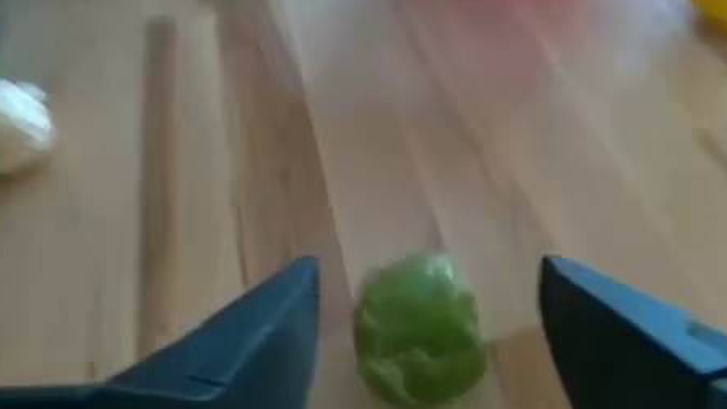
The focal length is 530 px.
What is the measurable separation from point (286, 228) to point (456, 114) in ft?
0.339

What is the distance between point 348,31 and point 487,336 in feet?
0.643

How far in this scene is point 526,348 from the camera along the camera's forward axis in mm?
198

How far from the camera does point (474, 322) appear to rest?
0.546ft

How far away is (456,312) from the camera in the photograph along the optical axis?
0.165 meters

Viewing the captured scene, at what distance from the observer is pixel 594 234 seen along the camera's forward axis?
22.1 cm

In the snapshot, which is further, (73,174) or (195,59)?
(195,59)

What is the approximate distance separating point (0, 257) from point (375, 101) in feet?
0.617

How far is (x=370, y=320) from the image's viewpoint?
0.170m

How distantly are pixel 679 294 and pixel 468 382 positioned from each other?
0.101m

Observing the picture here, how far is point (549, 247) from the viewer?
0.220m

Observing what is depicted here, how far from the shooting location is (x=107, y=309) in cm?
22.3

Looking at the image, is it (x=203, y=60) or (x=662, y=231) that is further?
(x=203, y=60)

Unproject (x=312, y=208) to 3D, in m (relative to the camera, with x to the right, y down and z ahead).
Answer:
(-0.023, 0.002, 0.242)

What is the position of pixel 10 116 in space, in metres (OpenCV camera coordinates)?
(-0.160, -0.040, 0.246)

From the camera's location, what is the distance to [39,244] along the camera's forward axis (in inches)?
9.64

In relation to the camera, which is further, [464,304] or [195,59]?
[195,59]
